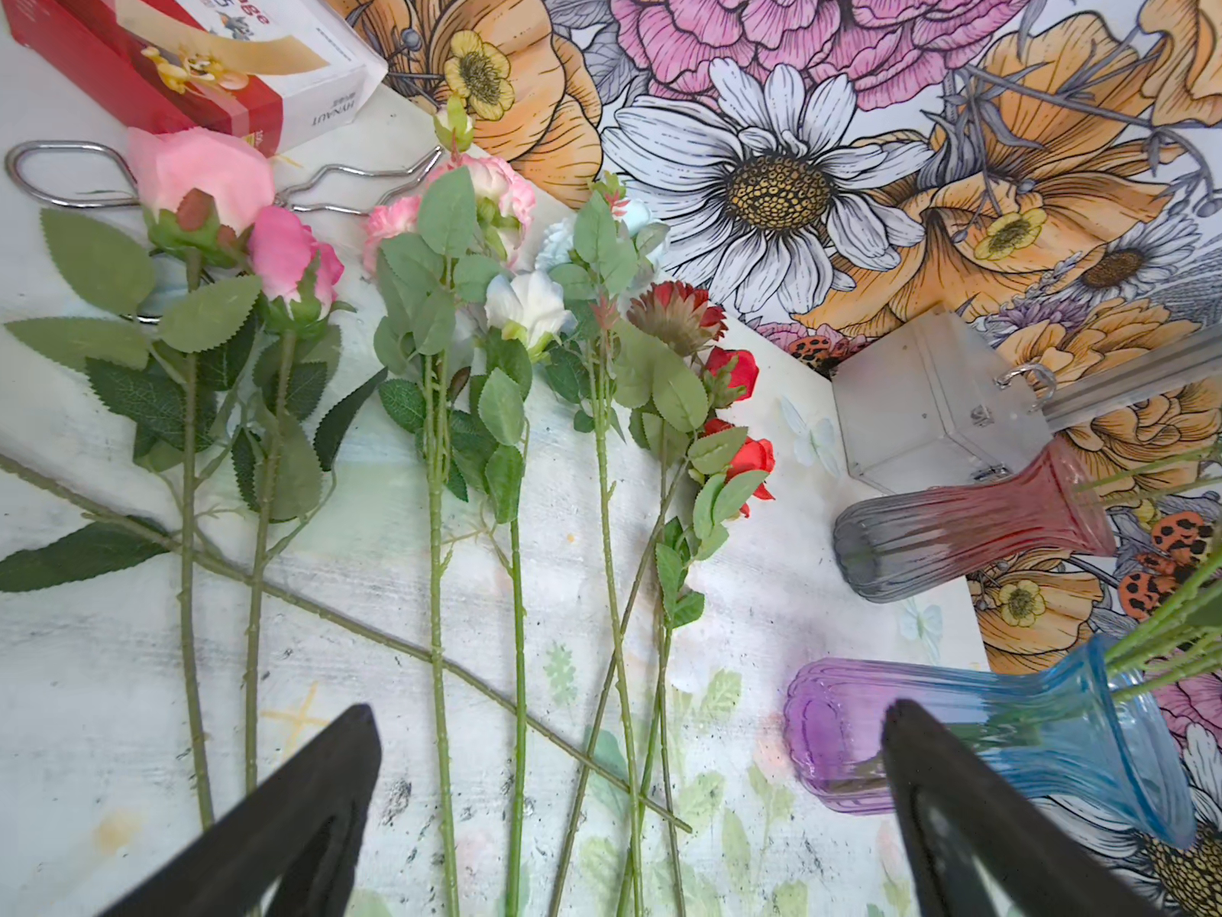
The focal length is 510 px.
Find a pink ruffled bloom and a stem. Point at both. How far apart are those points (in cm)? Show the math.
Pink ruffled bloom: pixel (900, 43), depth ≈ 40.1 cm
Stem: pixel (289, 335), depth ≈ 28.5 cm
Difference across the image ≈ 46.4 cm
Depth difference = 40.1 - 28.5 = 11.6 cm
Distance = √(difference across the image² + depth difference²) = √(46.4² + 11.6²) = 47.8 cm
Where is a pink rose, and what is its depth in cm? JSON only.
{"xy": [198, 157], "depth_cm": 25.6}
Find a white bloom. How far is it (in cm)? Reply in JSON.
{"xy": [748, 173], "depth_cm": 49.4}
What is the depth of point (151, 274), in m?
0.257
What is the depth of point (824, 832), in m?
0.408
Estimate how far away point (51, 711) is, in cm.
19.7
